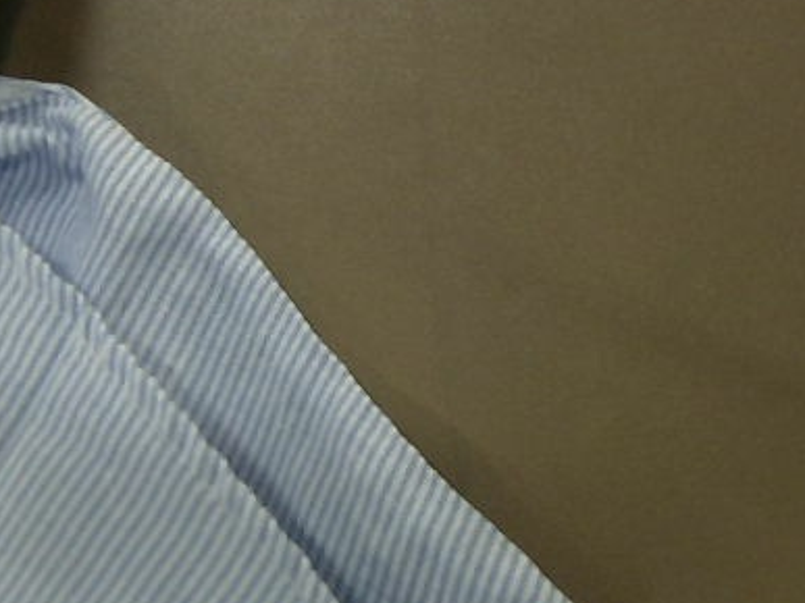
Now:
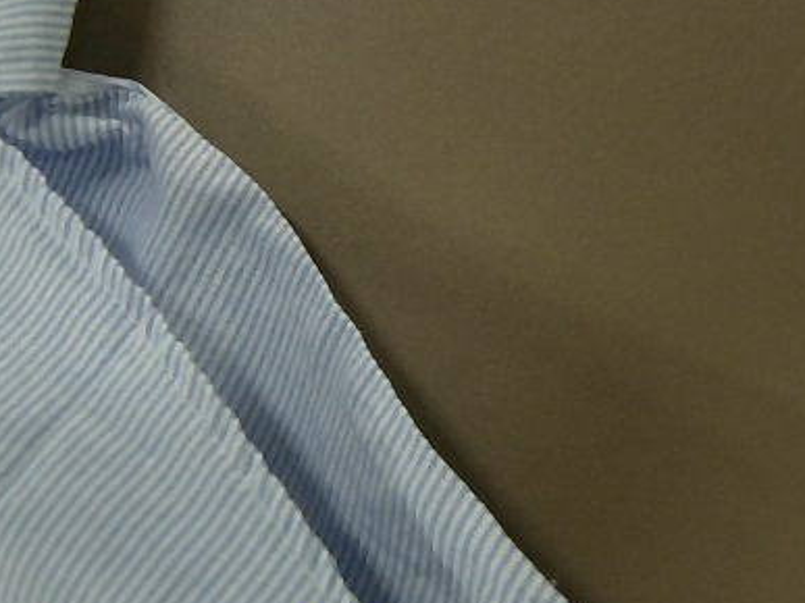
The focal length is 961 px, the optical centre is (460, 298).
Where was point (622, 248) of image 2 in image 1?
out of view
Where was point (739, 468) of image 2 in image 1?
out of view
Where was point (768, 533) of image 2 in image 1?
out of view
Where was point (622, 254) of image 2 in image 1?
out of view
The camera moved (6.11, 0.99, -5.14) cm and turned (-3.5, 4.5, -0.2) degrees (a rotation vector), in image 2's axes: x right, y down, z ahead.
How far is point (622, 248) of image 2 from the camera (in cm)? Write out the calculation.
Match in image 1: out of view, so can't triangulate
Estimated depth: about 21.3 cm
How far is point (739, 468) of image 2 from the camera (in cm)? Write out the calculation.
Match in image 1: out of view, so can't triangulate
Estimated depth: about 20.5 cm
